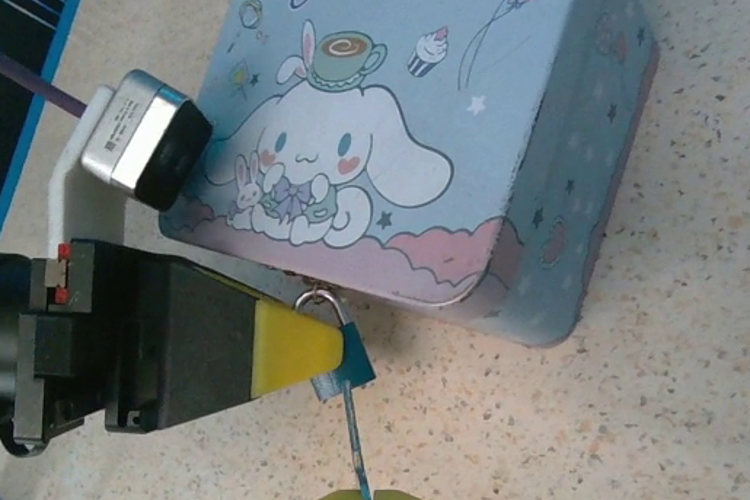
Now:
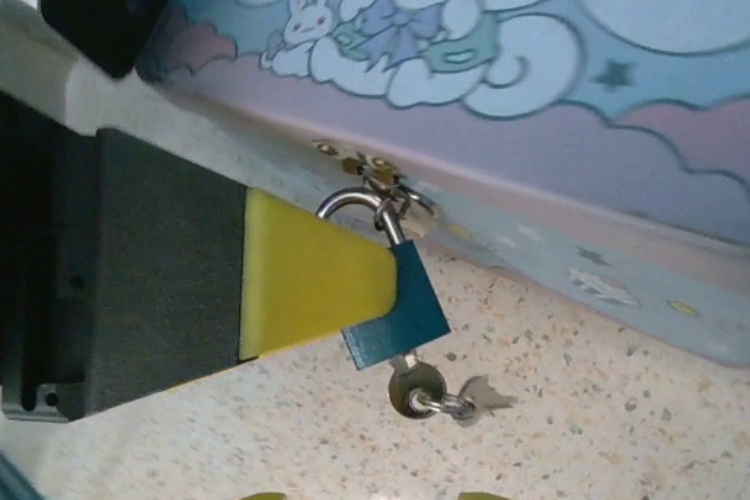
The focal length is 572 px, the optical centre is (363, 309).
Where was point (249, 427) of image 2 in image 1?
[207, 456]
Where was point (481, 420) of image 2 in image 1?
[382, 436]
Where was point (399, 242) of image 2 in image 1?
moved
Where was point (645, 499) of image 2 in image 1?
[496, 491]
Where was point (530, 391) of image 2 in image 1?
[418, 409]
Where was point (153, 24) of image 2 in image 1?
moved
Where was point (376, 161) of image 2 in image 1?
moved
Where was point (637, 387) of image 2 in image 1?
[491, 400]
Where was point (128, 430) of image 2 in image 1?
[109, 467]
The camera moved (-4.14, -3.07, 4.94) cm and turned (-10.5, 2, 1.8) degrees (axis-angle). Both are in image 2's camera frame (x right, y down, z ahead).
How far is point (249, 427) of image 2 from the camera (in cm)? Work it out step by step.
Match in image 1: (207, 456)
Lens distortion: small
With the camera's turn undone = (207, 456) rotated by (10.5, -2, -1.8) degrees = (193, 354)
Shift in y = 354 − 427 = -73 px
Pixels from centre = 354 − 309 = 45 px
Depth = (focal length × move down − pixels from centre × move ahead) / shift = (572 × (-3.07) − 45 × 4.94) / (-73) = (-1756.04 − 222.3) / (-73) = -1978.34 / (-73) = 27.1 cm
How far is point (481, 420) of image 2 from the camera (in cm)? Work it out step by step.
Match in image 1: (382, 436)
Lens distortion: small
With the camera's turn undone = (382, 436) rotated by (10.5, -2, -1.8) degrees = (364, 329)
Shift in x = 364 − 481 = -117 px
Pixels from centre = 364 − 363 = 1 px
Depth = (focal length × move right − pixels from centre × move ahead) / shift = (572 × (-4.14) − 1 × 4.94) / (-117) = (-2368.08 − 4.94) / (-117) = -2373.02 / (-117) = 20.3 cm
